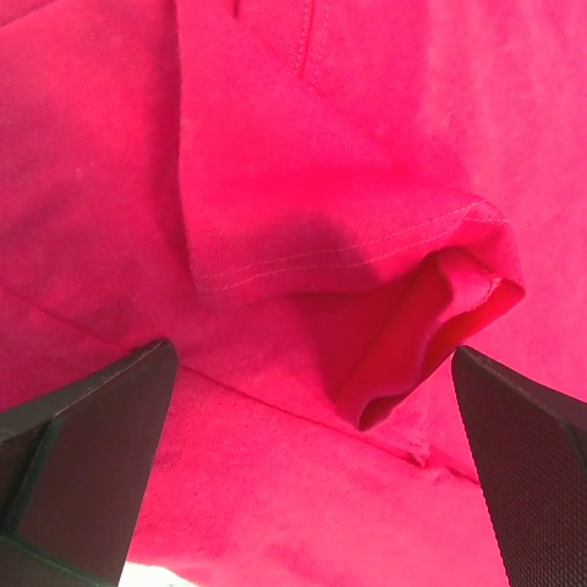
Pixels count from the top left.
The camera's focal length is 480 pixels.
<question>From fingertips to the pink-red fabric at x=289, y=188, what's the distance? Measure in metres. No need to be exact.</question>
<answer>0.05 metres</answer>
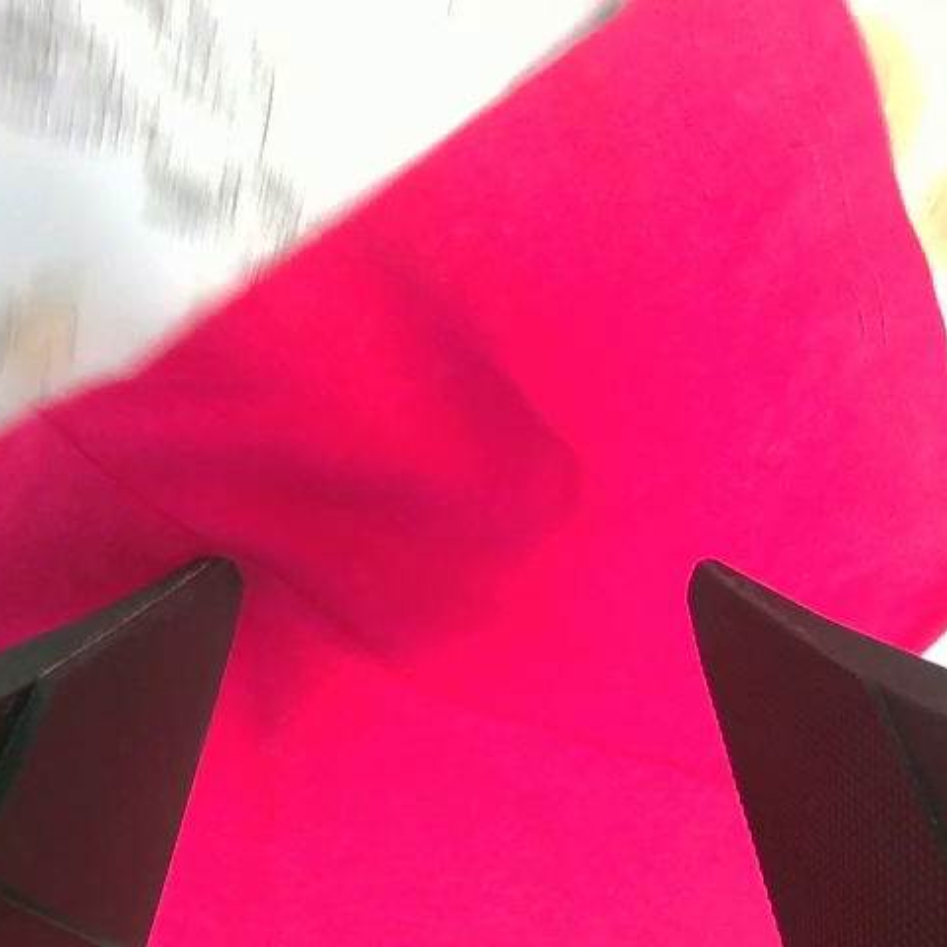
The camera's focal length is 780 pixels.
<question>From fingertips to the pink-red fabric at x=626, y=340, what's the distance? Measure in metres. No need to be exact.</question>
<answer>0.06 metres</answer>
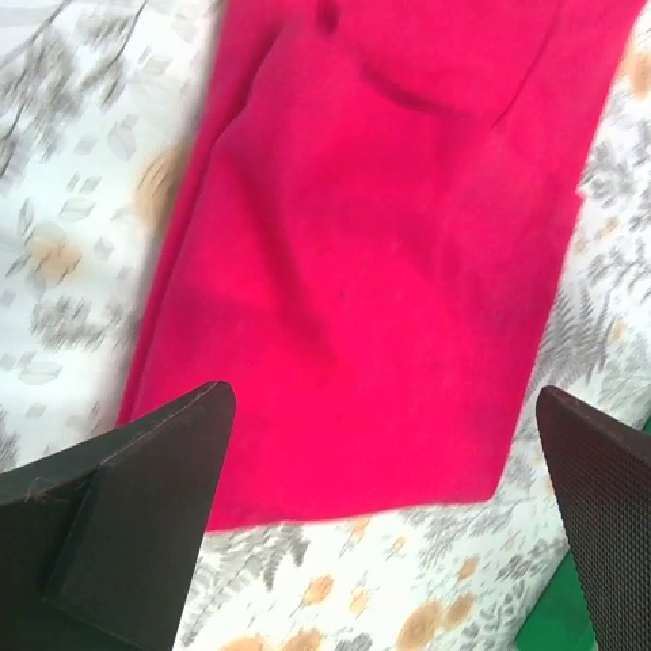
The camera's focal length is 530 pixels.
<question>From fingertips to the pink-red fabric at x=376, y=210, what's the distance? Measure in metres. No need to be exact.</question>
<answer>0.11 metres</answer>
